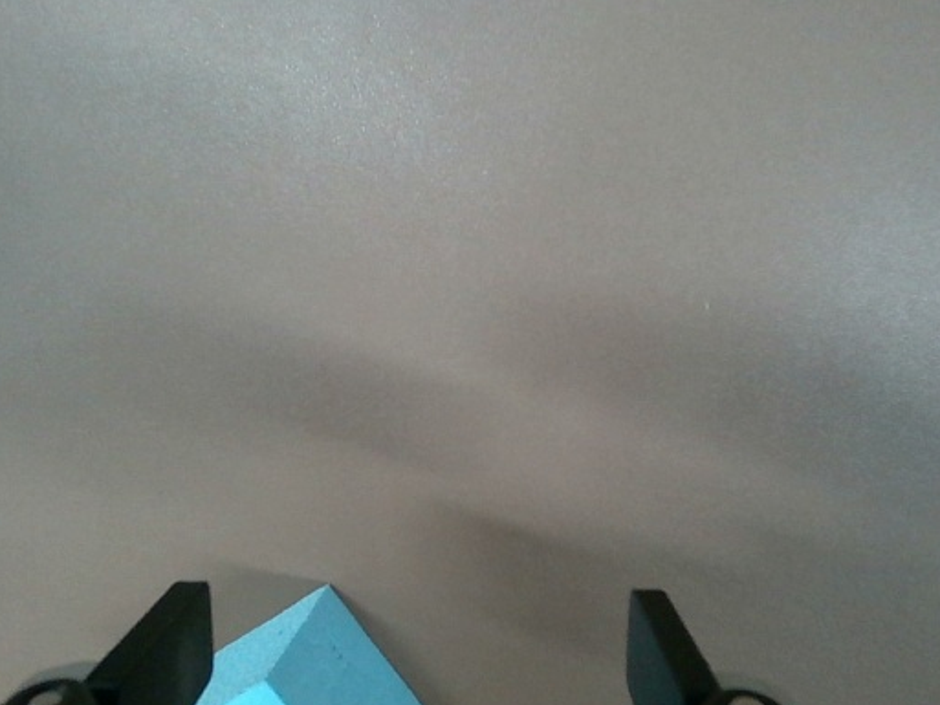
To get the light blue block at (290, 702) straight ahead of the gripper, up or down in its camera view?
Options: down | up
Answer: down
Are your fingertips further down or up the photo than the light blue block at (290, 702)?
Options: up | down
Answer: up
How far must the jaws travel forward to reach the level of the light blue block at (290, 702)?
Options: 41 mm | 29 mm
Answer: 41 mm
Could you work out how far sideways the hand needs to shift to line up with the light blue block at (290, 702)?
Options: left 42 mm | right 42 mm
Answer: left 42 mm
